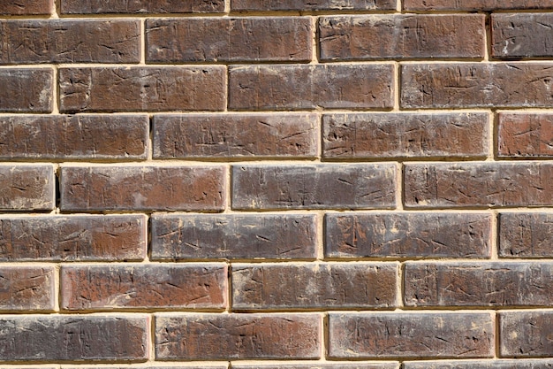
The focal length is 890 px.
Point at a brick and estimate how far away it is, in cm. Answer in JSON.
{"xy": [233, 237], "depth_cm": 131.4}
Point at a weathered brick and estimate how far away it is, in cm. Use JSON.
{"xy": [142, 88], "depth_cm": 131.8}
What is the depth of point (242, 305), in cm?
131.5
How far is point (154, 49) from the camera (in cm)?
132.1
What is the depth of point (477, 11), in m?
1.322
